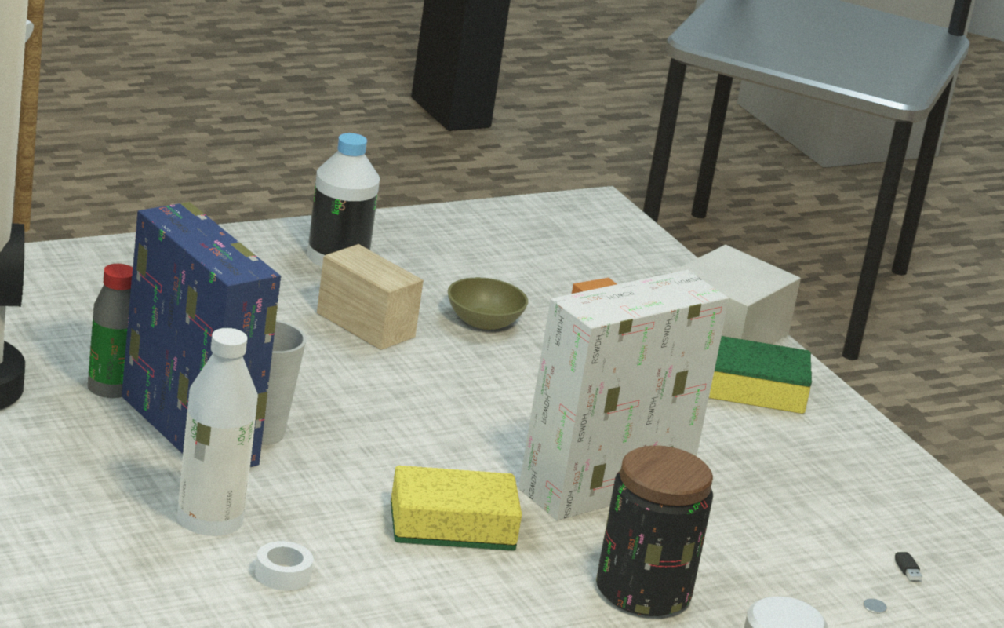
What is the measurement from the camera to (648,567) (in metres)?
2.244

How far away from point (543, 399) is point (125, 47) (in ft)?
9.324

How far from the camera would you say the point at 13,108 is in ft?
7.451

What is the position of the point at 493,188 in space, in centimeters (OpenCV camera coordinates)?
(-1.5, -22.9, 470.5)

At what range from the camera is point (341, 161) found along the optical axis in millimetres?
2749

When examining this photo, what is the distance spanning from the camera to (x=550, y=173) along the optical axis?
4797 millimetres

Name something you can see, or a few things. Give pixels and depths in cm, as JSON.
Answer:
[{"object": "box", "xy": [618, 385], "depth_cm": 235.9}, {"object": "bottle", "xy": [218, 440], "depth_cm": 224.3}]

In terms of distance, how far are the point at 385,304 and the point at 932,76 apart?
184.0cm

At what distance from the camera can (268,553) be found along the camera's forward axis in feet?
7.371

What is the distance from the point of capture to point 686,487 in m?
2.223

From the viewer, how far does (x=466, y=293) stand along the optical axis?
9.010 feet

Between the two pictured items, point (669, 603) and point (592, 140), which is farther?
point (592, 140)

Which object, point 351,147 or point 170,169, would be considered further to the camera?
point 170,169

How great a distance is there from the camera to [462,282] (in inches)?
107.96

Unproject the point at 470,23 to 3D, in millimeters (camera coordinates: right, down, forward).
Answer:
(-59, -540, 4810)

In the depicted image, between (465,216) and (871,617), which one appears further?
(465,216)

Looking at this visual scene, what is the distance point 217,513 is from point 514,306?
22.11 inches

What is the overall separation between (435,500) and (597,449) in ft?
0.544
